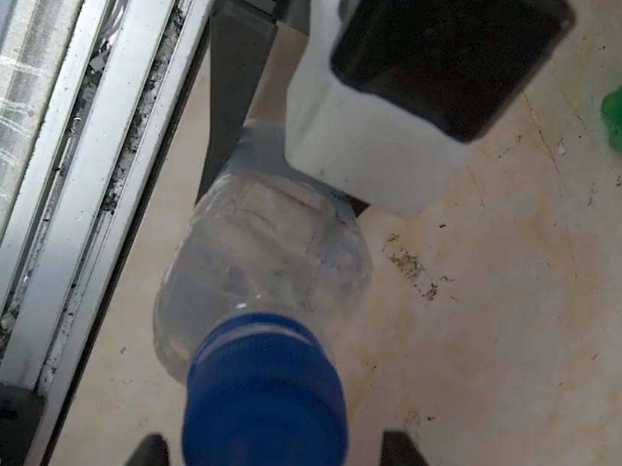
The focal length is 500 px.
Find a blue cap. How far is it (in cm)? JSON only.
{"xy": [263, 430], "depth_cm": 9.0}
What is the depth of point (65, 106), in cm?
27.1
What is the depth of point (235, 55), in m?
0.160
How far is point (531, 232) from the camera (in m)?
0.358
